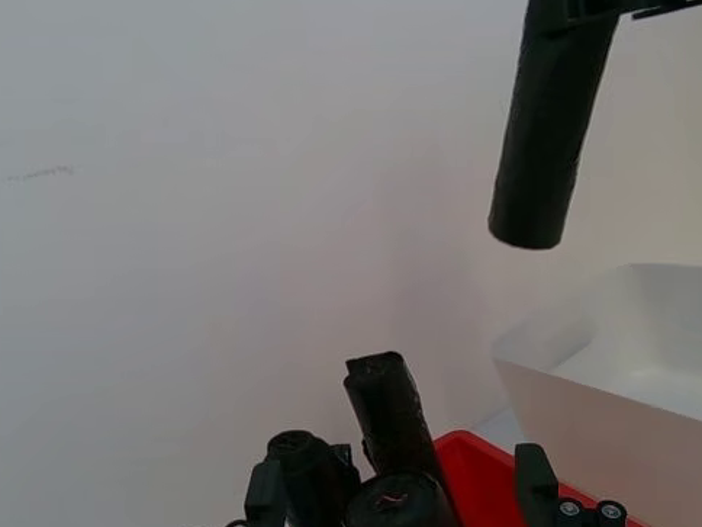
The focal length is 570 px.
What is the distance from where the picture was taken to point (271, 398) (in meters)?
0.478

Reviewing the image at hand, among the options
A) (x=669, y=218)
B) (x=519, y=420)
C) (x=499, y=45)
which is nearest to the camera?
(x=519, y=420)

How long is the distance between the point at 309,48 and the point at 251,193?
0.413 ft

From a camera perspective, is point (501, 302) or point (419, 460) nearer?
point (419, 460)

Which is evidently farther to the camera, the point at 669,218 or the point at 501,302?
the point at 669,218

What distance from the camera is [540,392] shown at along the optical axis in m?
0.416

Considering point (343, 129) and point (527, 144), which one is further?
point (343, 129)

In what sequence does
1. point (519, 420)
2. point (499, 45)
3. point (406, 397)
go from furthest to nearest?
point (499, 45) > point (519, 420) > point (406, 397)

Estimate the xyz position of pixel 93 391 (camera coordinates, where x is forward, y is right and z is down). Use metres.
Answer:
(0.421, -0.188, 0.094)

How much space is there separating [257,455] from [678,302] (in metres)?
0.399

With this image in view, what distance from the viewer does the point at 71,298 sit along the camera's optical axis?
411mm

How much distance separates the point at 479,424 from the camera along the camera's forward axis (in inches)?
22.53

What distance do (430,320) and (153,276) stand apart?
24.9 cm

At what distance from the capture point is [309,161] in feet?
1.559

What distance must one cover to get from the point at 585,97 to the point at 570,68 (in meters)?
0.016

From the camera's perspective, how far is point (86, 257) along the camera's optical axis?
41.3 centimetres

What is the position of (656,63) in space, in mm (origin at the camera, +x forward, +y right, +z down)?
(623, 339, -222)

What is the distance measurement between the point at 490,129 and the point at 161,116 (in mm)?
297

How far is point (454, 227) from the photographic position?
540mm

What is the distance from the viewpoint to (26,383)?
15.89 inches

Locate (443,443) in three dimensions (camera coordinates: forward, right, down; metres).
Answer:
(0.438, 0.072, 0.140)

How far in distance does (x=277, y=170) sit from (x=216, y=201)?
5.5 cm

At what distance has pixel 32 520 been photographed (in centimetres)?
41.2
